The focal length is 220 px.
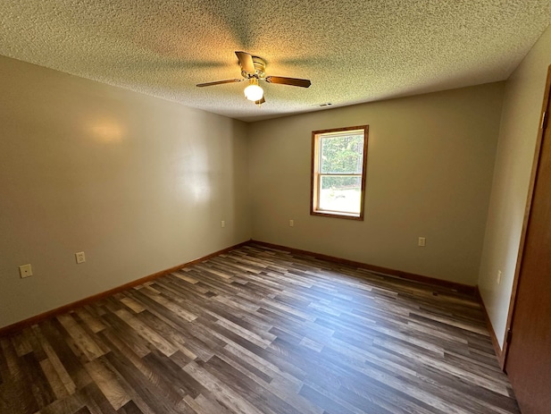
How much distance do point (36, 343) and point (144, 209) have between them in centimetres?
153

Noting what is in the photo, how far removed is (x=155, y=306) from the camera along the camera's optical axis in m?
2.40

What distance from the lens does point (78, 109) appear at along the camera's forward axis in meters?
2.28

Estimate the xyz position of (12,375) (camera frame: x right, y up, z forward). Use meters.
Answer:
(-1.82, -1.16, 1.56)

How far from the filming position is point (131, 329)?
2.03 meters

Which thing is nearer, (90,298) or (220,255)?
(90,298)

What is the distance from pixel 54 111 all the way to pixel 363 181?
3568 mm

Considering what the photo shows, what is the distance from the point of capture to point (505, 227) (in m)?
1.87

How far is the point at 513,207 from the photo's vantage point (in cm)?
171

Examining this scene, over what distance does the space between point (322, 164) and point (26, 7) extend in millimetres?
3270

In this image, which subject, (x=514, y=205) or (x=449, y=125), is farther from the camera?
(x=449, y=125)

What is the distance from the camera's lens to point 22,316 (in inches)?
80.9

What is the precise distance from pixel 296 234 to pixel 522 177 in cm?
284

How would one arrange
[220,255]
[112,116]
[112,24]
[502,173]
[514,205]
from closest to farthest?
1. [112,24]
2. [514,205]
3. [502,173]
4. [112,116]
5. [220,255]

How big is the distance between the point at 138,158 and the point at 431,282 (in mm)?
4016

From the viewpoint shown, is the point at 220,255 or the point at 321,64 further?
the point at 220,255

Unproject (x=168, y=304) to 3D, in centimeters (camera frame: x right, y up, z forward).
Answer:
(-116, -105, 243)

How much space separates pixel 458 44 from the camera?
162 cm

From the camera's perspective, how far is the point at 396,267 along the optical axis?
10.1 ft

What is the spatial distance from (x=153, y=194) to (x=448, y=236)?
12.4 feet

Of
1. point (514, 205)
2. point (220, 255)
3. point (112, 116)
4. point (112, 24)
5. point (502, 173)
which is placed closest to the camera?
point (112, 24)

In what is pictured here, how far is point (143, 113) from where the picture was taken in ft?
9.12

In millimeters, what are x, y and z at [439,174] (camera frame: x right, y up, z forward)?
(1997, 391, 2681)
